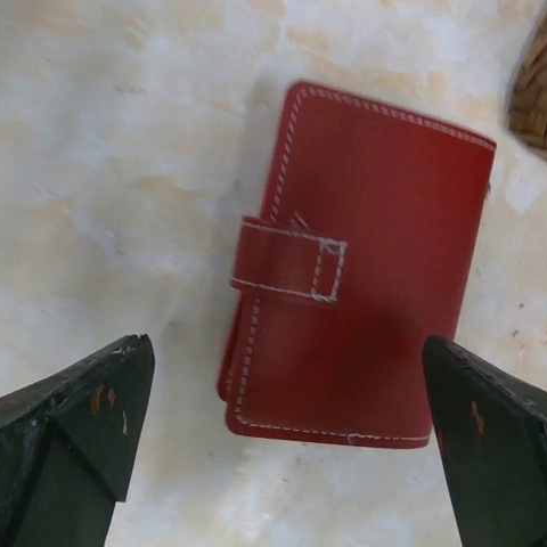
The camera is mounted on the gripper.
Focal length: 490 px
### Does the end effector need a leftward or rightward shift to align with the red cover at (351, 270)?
right

